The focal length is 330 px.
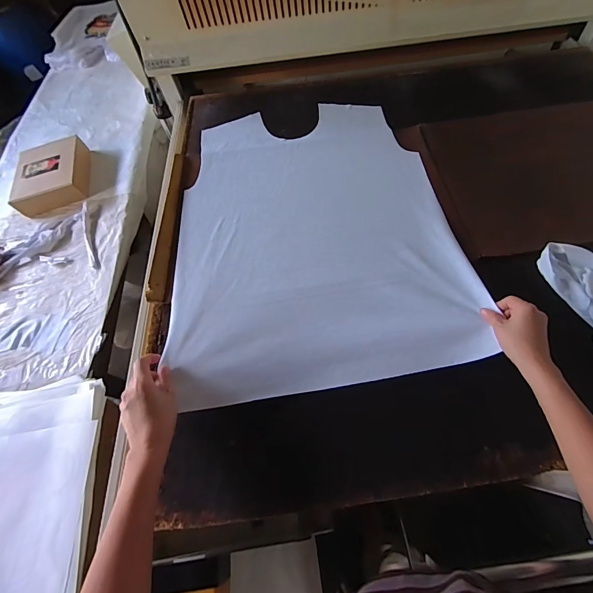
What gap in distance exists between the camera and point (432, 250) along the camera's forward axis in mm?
616

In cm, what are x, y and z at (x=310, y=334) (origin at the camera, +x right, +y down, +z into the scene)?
(2.7, 6.1, 58.5)

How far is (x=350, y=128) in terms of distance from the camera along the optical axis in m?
0.831

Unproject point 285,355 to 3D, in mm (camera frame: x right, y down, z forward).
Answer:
(-14, 94, 574)

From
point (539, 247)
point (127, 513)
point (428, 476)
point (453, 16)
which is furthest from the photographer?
point (453, 16)

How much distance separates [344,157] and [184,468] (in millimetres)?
702

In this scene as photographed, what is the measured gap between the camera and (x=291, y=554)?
27.89 inches

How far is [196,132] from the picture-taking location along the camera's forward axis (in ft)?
2.880

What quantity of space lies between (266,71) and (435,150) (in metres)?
0.657

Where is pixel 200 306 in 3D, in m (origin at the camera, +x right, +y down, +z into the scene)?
(-0.169, 0.012, 0.619)

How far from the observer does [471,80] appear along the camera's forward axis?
0.826 m

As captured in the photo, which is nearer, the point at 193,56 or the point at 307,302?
the point at 307,302

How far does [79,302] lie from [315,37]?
982 millimetres

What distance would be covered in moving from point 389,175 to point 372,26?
48.4 centimetres

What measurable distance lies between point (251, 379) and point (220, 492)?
0.150m

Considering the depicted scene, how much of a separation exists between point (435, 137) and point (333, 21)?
0.451 meters

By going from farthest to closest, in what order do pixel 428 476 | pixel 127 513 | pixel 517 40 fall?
pixel 517 40 > pixel 428 476 > pixel 127 513

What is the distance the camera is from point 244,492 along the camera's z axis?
0.515 metres

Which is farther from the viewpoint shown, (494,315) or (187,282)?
(187,282)

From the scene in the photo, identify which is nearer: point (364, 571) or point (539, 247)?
point (539, 247)

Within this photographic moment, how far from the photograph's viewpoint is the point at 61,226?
1.083 m

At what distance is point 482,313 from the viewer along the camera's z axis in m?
0.529

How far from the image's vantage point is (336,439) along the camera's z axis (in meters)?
0.560
